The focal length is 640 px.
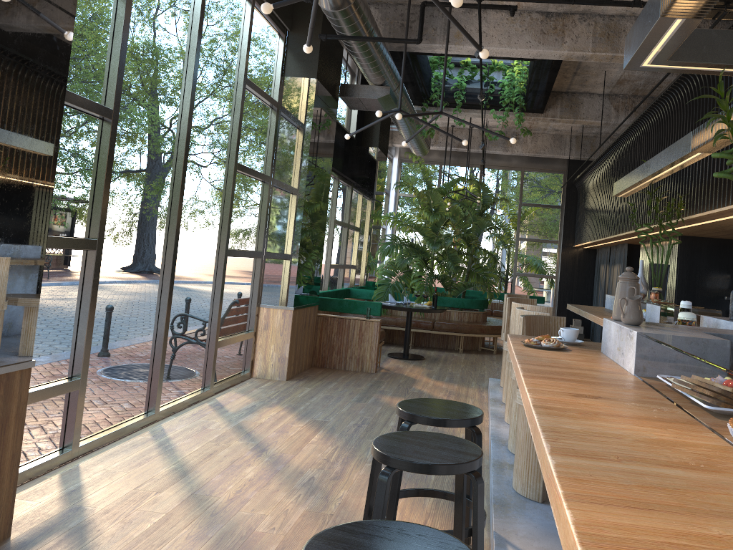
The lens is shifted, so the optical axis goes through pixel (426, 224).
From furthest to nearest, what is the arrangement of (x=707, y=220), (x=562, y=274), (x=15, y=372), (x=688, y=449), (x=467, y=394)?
(x=562, y=274), (x=467, y=394), (x=707, y=220), (x=15, y=372), (x=688, y=449)

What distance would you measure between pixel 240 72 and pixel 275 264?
2061mm

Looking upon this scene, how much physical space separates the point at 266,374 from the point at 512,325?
118 inches

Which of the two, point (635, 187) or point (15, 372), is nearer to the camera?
point (15, 372)

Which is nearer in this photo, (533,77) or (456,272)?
(533,77)

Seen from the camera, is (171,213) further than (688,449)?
Yes

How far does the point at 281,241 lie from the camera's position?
685 cm

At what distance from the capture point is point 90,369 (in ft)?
13.3

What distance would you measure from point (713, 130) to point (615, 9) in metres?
3.73

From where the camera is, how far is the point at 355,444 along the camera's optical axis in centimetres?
468

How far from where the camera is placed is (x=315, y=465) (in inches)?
163

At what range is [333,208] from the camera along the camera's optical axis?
9.86 m

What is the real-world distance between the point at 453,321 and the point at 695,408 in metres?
8.89

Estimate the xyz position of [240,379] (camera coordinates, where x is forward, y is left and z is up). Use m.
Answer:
(6.47, 1.90, -1.58)

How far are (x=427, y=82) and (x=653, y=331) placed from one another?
7.98 m

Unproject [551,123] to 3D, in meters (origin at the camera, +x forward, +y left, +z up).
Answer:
(13.04, -2.55, 2.06)

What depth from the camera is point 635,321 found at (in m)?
2.49

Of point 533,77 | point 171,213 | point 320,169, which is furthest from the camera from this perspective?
point 533,77

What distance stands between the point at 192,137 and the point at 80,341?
6.31ft

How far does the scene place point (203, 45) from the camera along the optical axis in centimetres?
521

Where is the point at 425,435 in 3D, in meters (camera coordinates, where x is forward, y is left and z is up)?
(2.50, 0.00, -0.83)

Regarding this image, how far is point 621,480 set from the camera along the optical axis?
103 cm

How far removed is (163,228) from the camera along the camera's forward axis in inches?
189
